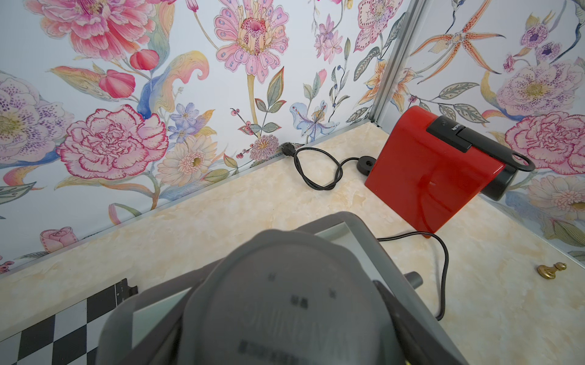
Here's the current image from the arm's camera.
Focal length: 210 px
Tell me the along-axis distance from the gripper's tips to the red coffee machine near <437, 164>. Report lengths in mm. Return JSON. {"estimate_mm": 289}
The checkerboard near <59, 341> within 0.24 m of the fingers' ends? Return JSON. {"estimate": false}
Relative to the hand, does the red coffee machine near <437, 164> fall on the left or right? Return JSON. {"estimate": "right"}
